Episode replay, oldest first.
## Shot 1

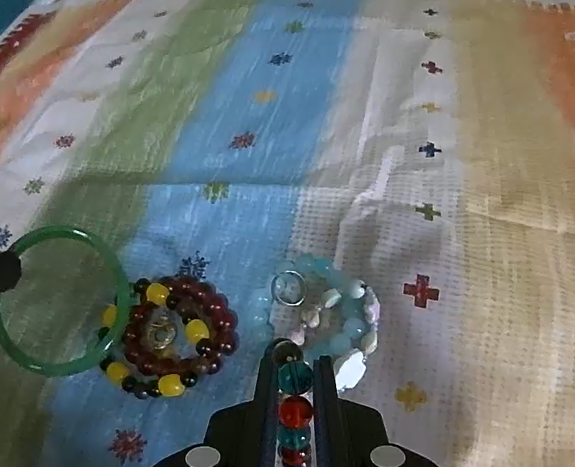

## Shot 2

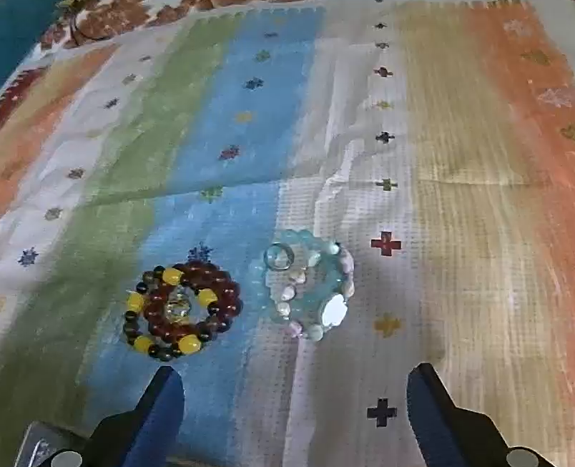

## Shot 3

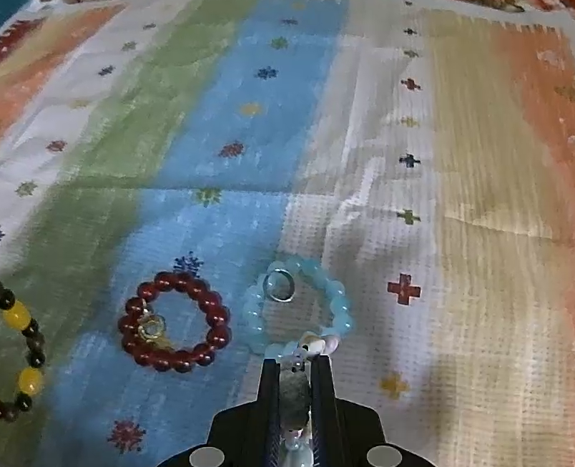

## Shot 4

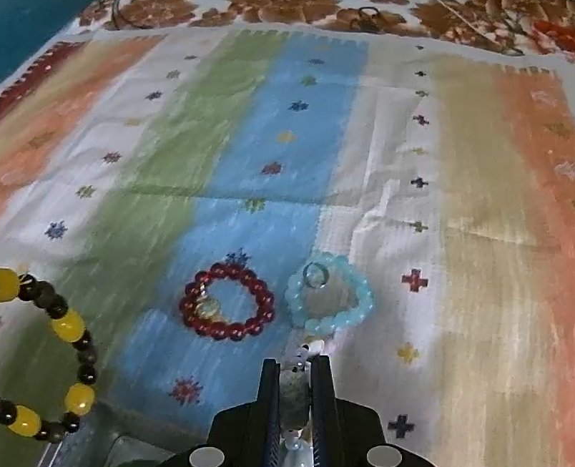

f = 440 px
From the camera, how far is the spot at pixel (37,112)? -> 55 cm
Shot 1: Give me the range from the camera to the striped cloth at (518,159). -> 29 cm
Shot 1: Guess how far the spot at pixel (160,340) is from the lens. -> 24 cm
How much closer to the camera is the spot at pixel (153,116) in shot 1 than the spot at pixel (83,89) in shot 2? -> 20 cm
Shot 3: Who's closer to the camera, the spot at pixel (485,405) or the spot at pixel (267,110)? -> the spot at pixel (485,405)
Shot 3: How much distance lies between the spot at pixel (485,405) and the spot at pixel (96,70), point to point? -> 51 cm
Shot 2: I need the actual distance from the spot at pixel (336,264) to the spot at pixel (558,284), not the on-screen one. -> 15 cm
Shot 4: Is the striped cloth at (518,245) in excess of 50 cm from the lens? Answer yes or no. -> no
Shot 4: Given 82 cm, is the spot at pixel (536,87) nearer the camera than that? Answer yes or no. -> yes
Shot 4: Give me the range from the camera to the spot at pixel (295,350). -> 29 cm
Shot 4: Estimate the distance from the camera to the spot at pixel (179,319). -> 32 cm
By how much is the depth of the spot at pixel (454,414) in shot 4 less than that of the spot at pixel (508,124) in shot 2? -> 10 cm
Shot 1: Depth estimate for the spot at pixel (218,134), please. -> 34 cm
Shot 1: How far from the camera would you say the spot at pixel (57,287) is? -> 28 cm
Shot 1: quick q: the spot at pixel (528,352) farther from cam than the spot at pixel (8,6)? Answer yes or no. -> no
